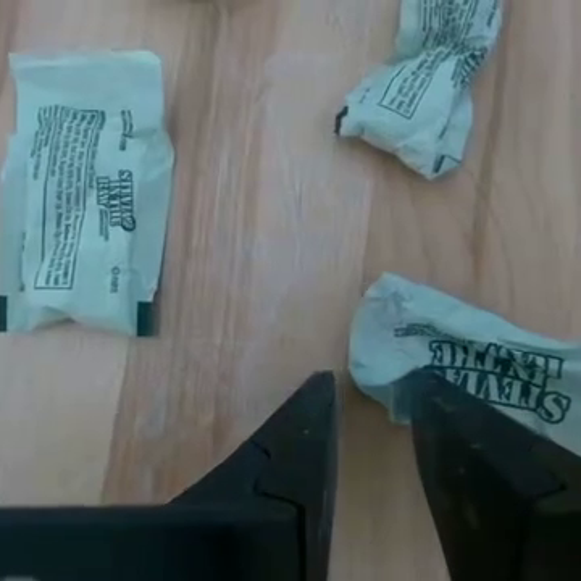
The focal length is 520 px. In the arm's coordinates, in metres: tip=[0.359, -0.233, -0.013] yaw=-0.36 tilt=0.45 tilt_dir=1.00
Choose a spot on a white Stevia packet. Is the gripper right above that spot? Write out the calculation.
White Stevia packet: pixel (407, 112)
Spot straight below the gripper: (368, 387)
Offset right in the image ≈ 0.006 m
Offset up in the image ≈ 0.055 m
Image right, in the arm's axes = (cos(yaw), sin(yaw)) = (cos(-0.36), sin(-0.36)) = (0.936, -0.352)
Image up, in the arm's axes = (-sin(yaw), cos(yaw)) = (0.352, 0.936)
Move = offset right × image right + offset up × image up = 0.006 × (0.936, -0.352) + 0.055 × (0.352, 0.936) = (0.025, 0.049) m
Goal = tip + move = (0.359, -0.233) + (0.025, 0.049) = (0.384, -0.184) m
Distance to move = √(0.025² + 0.049²) = 0.055 m
Lined up (within 0.02 m)? 0.055 ≥ 0.02, so no
